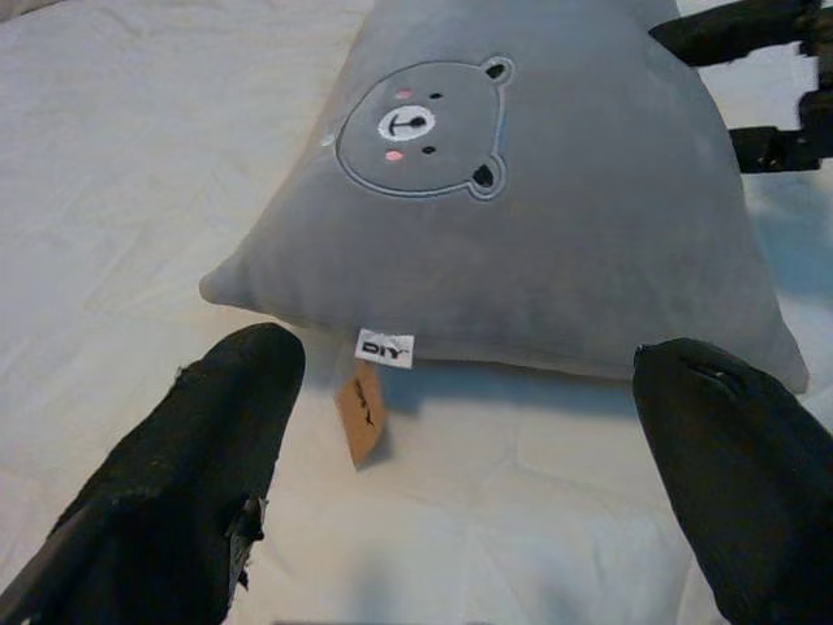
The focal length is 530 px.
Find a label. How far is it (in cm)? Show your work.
Pixel: (392, 350)
Endpoints: (357, 345), (413, 352)
Apparent size = √((413 - 357)² + (352 - 345)²) = 56 px
Actual size ≈ 2.7 cm
Distance = focal length · actual size / apparent size = 530 · 2.7 / 56 = 25.6 cm
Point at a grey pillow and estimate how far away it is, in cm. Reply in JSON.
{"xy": [513, 192], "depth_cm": 23.4}
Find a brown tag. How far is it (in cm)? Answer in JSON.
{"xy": [359, 404], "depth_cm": 28.7}
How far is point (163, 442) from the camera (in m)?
0.06
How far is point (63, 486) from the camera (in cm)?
31.2
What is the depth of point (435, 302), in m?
0.24
